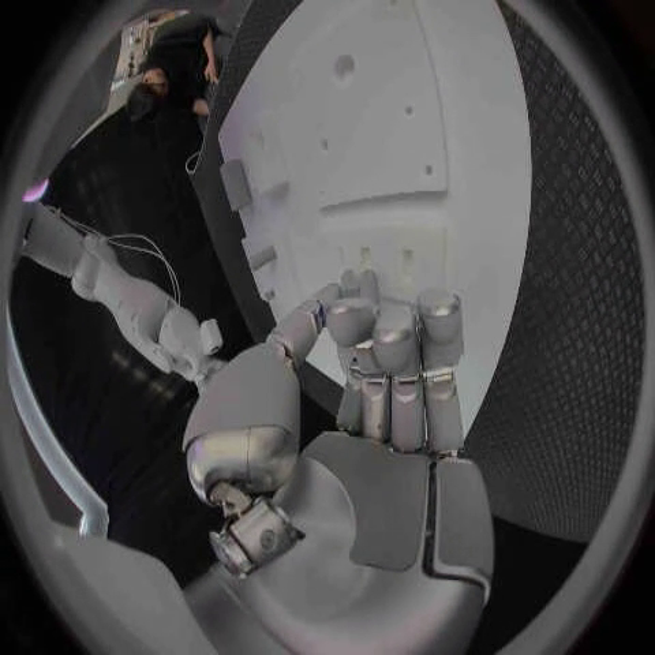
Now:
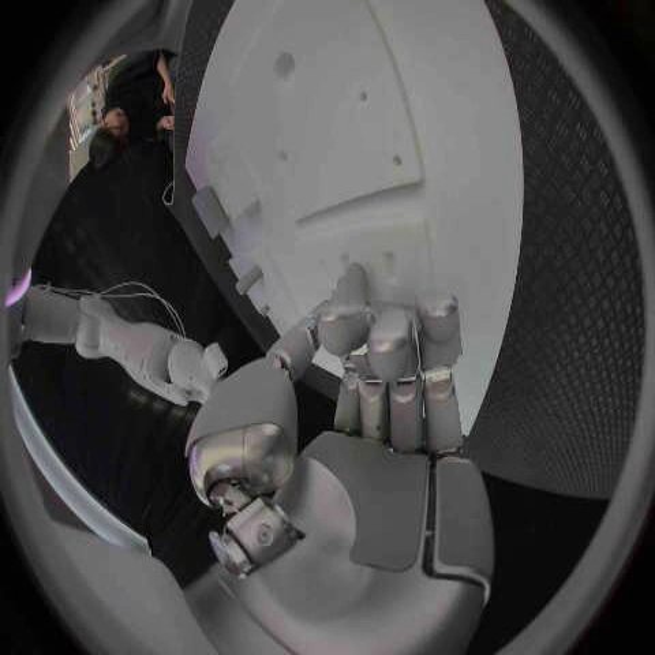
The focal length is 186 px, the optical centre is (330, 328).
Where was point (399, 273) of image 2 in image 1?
[413, 273]
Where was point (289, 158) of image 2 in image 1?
[329, 149]
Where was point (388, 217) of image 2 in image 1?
[411, 220]
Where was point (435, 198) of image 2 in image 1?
[455, 210]
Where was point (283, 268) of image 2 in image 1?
[298, 254]
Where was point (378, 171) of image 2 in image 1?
[410, 175]
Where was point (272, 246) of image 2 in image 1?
[291, 230]
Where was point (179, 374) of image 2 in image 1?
[169, 339]
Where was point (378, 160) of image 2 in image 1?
[412, 166]
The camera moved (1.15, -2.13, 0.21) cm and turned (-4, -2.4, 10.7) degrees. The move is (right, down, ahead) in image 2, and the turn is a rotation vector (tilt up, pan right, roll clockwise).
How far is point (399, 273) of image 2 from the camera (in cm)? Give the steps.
Same point in image 1: (413, 273)
Lens distortion: too large to triangulate
Estimated depth ≈ 11.2 cm
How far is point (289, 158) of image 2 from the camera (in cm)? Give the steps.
Same point in image 1: (329, 149)
Lens distortion: too large to triangulate
Estimated depth ≈ 10.7 cm
